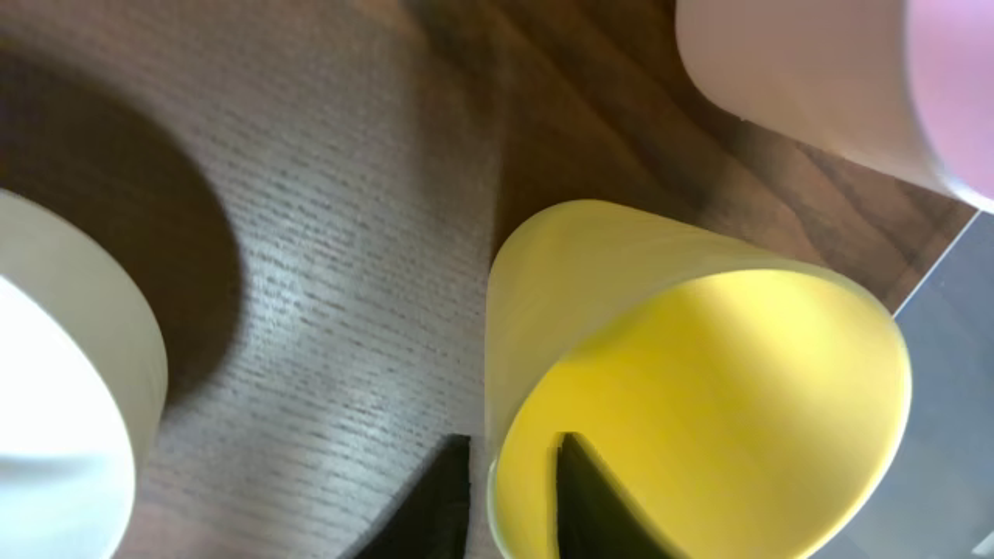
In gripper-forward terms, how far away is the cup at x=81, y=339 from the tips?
approximately 1.5 cm
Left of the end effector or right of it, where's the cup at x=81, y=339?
left
